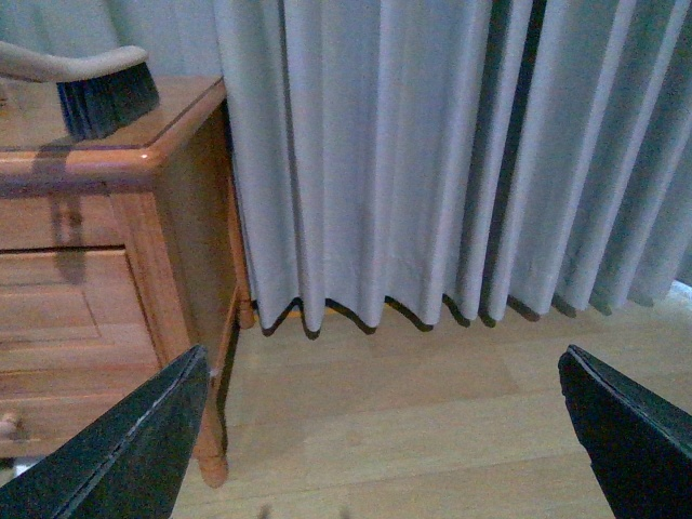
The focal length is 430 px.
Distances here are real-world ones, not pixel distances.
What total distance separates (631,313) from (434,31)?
0.762 meters

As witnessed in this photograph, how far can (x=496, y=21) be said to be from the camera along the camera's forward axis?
64.1cm

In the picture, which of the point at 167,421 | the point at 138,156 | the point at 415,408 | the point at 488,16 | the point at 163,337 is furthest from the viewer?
the point at 415,408

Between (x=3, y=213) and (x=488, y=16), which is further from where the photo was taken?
(x=488, y=16)

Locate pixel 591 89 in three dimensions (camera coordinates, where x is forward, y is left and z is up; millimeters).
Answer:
(661, -381, 272)

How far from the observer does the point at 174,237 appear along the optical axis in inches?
17.33

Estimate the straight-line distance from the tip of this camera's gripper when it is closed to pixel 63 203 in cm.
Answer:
40.3

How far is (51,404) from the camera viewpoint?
0.505 meters

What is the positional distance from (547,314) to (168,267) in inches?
33.40

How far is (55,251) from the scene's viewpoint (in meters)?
0.416

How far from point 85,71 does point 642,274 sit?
1.037 metres

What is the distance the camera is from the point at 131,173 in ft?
1.203

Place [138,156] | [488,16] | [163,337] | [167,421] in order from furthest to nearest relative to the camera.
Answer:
[488,16]
[163,337]
[138,156]
[167,421]

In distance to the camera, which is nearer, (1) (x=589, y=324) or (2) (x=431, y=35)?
(2) (x=431, y=35)

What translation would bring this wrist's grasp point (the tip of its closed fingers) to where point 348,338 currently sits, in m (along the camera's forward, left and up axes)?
(0.839, 0.002, -0.139)

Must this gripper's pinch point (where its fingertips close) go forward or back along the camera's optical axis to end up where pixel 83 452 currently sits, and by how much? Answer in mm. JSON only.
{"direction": "back", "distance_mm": 32}

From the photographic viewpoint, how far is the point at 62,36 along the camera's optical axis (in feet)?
2.051

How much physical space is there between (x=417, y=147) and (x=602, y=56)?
0.301 metres

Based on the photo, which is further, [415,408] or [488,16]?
[415,408]

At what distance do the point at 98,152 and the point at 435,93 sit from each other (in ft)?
1.724

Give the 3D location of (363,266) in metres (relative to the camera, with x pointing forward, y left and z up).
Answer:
(0.821, -0.034, -0.004)

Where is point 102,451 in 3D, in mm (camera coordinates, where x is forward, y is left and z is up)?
(68, 39, -30)

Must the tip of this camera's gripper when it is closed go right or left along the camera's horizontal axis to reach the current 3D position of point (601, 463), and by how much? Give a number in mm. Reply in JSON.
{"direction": "right", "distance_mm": 43}

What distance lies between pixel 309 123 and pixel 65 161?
38.5cm

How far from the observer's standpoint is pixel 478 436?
2.385 ft

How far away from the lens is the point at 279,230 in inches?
31.23

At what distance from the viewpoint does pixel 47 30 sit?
62.1 centimetres
